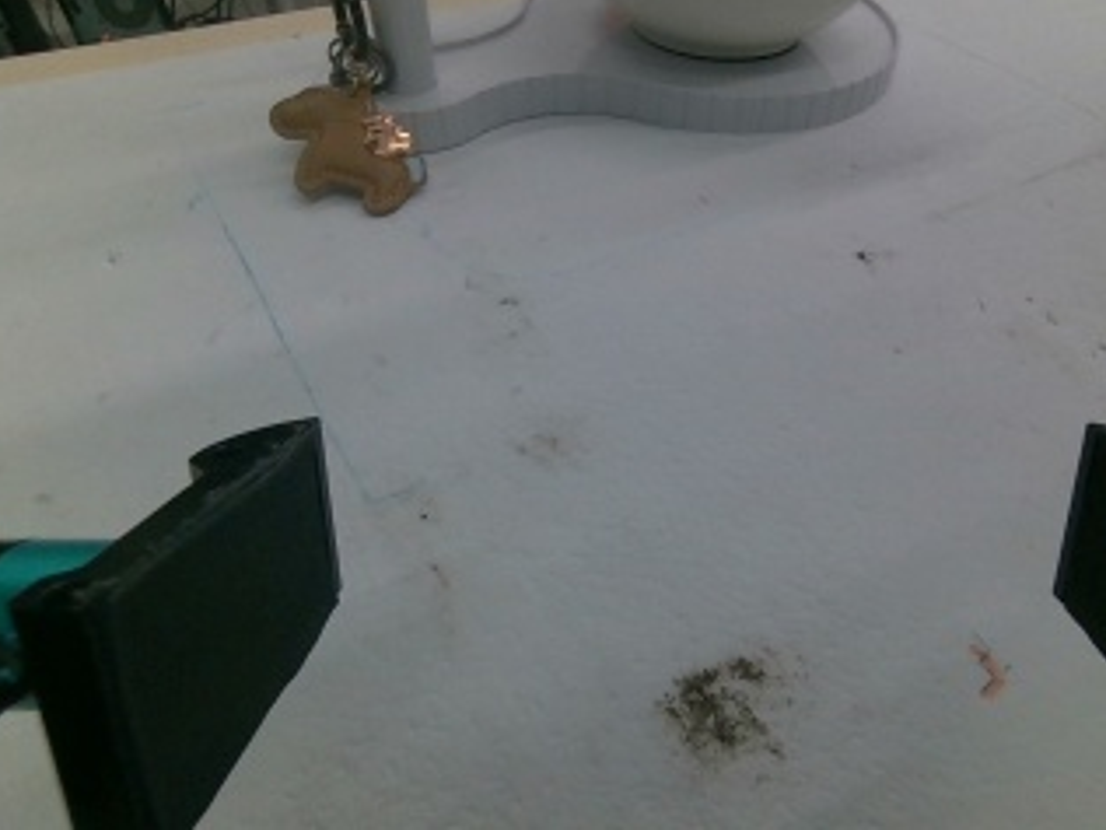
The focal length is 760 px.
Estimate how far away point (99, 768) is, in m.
0.06
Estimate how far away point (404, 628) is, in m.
0.15
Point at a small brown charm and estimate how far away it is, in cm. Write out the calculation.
Position in the image: (358, 145)
Edge pixels: (294, 172), (401, 128)
Size in the image = sqrt((401 - 294)^2 + (172 - 128)^2) = 116 px
True size ≈ 3.8 cm
Distance = focal length * true size / size in the image = 760 * 3.8 / 116 = 24.9 cm
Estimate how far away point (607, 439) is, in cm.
18.9
